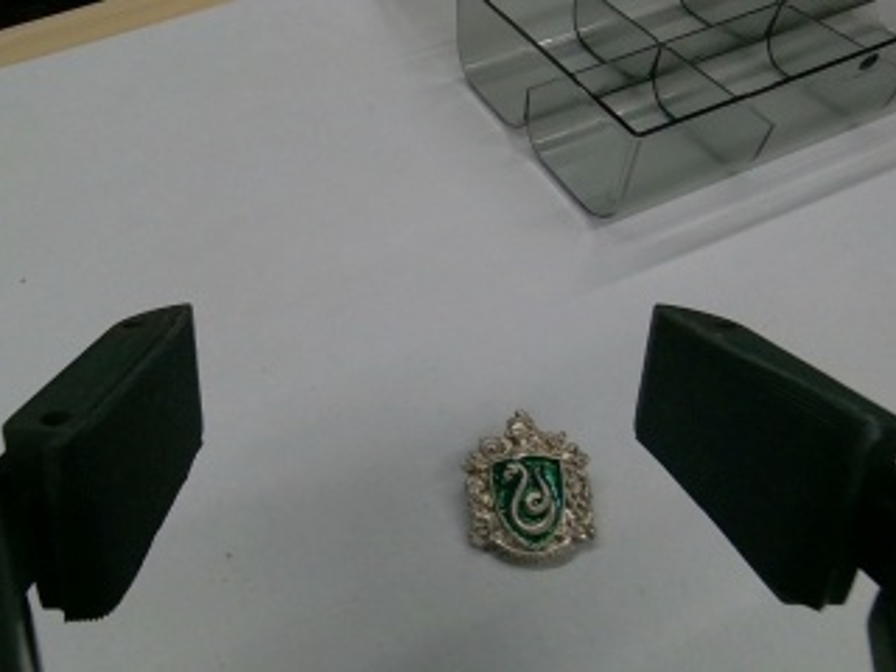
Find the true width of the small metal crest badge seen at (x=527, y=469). About 0.032 metres.
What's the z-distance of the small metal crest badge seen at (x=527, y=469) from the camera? About 0.164 metres.
